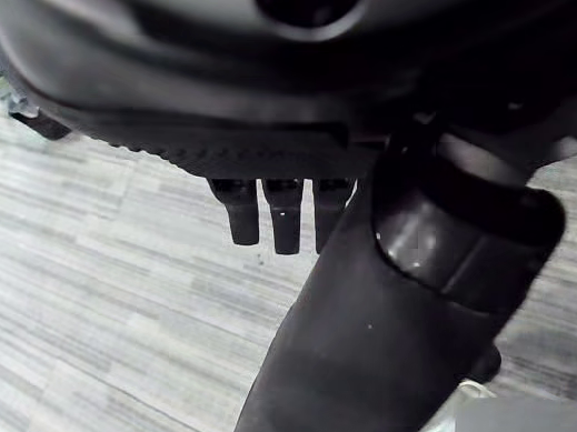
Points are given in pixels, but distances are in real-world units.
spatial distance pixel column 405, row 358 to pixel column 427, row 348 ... 7 mm
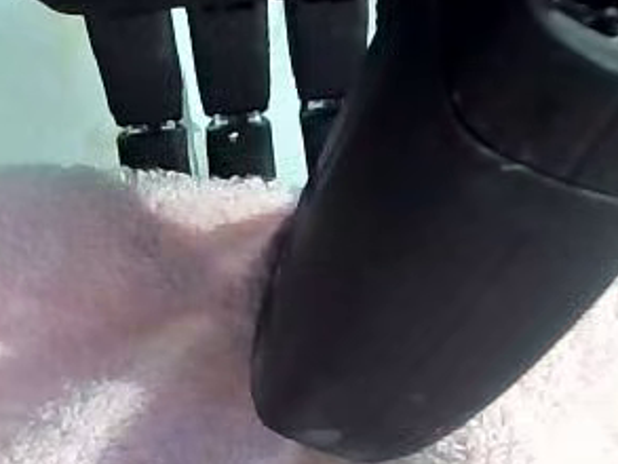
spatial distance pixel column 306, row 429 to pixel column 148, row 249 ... 42 mm
